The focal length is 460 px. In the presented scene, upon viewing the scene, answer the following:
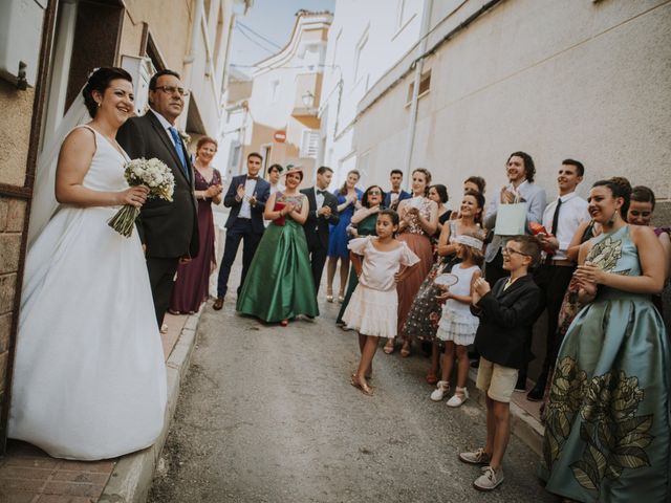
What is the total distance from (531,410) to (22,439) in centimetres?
380

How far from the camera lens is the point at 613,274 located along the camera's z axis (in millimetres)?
2936

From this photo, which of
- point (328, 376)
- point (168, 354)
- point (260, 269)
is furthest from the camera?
point (260, 269)

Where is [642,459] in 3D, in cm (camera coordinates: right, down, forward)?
(180, 122, 273)

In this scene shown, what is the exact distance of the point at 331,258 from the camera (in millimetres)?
8438

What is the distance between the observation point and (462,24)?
26.4 ft

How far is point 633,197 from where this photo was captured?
3.47 meters

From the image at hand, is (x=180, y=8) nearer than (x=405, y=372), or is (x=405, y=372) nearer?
(x=405, y=372)

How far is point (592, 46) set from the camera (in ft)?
16.6

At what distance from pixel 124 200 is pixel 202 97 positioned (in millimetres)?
9941

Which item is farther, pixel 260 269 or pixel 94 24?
pixel 260 269

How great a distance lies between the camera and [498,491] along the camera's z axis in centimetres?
309

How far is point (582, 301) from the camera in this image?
3201mm

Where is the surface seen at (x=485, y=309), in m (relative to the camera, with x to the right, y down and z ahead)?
(1.04, 0.40, 3.19)

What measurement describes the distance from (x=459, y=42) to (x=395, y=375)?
6250mm

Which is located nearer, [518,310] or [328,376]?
[518,310]

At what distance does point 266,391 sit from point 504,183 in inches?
166

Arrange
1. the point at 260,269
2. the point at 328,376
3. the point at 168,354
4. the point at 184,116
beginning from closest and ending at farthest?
the point at 168,354
the point at 328,376
the point at 260,269
the point at 184,116

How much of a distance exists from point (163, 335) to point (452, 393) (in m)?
2.94

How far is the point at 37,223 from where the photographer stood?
102 inches

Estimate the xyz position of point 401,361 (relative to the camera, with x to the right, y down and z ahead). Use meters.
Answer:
(0.79, 1.32, 5.60)

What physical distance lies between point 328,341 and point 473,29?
578 centimetres

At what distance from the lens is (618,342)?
2.88 meters
